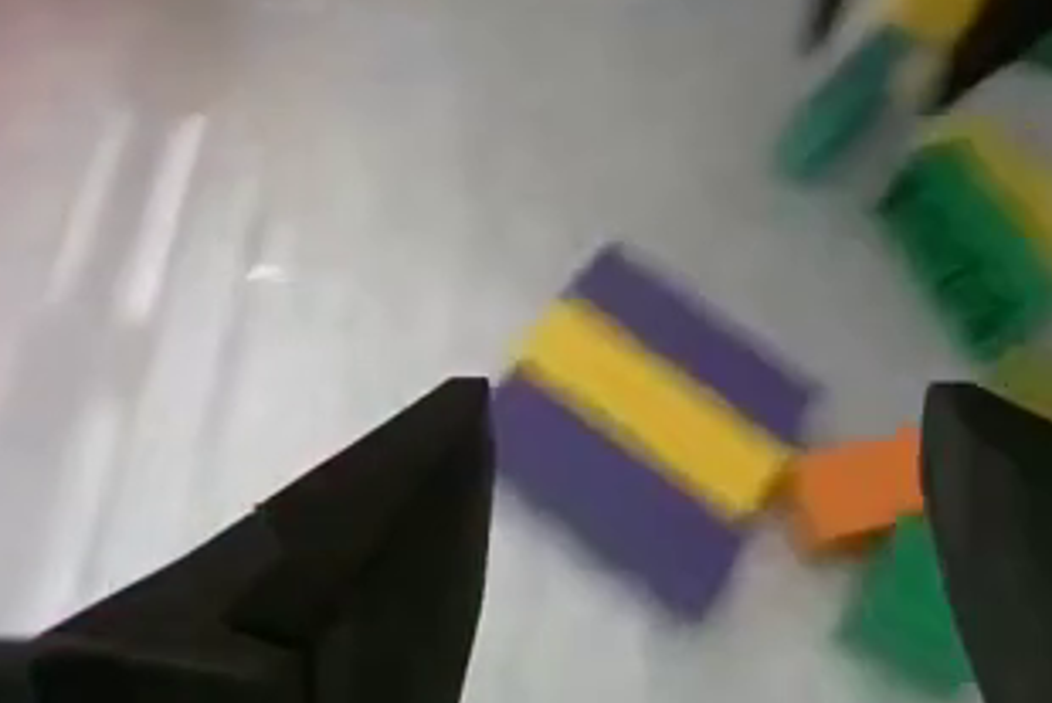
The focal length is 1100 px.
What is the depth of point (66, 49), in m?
0.343
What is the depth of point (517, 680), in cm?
25.9
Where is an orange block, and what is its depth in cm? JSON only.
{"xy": [856, 487], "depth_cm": 29.2}
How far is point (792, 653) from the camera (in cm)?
27.7
